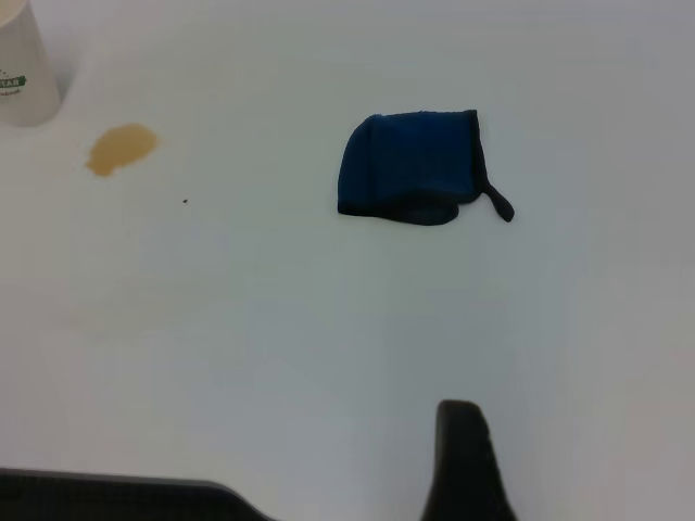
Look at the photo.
### Does the camera see the point at (x=571, y=327) from a shorter distance than the stain at (x=122, y=147)?
Options: Yes | No
Yes

### Estimate the camera's range to the rag at (x=413, y=169).
Options: 27 centimeters | 60 centimeters
60 centimeters

### how about the point at (x=403, y=280), is it farther than 27 centimeters from the camera
Options: No | Yes
Yes

